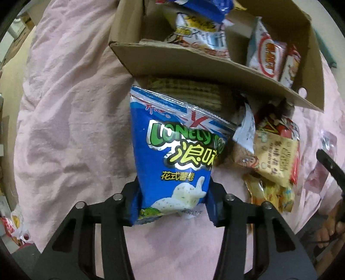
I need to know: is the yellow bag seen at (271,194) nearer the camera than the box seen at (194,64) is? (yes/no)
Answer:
no
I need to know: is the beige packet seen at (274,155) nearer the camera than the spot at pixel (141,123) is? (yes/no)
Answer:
no
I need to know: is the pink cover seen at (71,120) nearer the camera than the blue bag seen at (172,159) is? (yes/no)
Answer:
no
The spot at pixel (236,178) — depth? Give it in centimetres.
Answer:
That's 14.3cm.
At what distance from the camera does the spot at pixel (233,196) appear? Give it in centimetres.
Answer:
Depth: 7.7cm.
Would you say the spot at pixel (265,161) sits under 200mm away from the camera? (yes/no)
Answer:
yes
